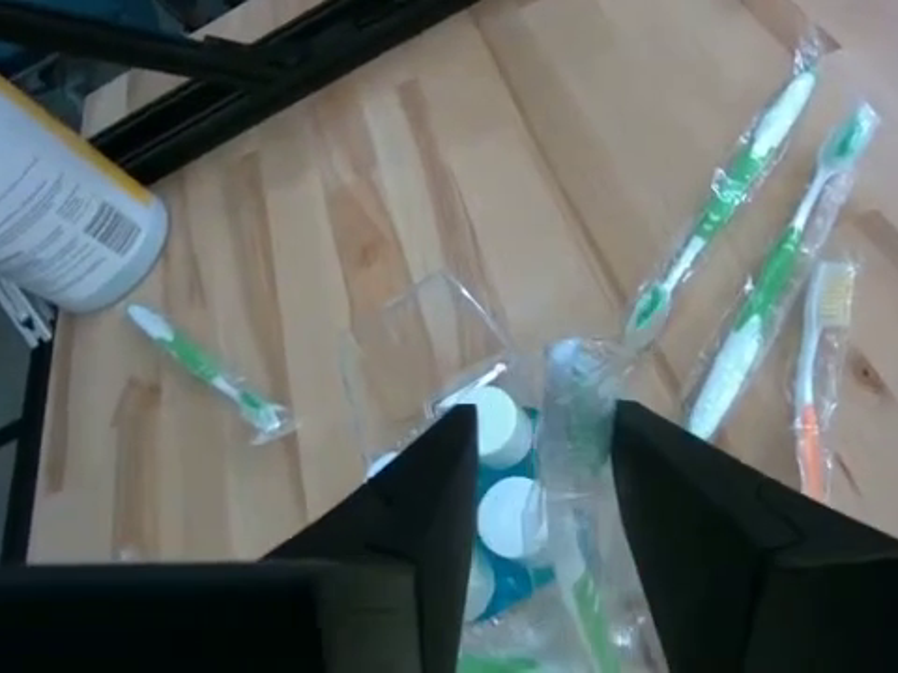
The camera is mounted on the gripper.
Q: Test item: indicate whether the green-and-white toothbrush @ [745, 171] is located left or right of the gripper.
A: Right
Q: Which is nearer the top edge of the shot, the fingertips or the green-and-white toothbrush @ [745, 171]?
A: The green-and-white toothbrush @ [745, 171]
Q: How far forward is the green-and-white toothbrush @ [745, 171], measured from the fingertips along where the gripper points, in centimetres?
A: Approximately 21.3 cm
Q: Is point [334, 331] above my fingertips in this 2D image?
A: Yes
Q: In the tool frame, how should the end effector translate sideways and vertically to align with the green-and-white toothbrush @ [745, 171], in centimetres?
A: Right 11.2 cm, then up 2.5 cm
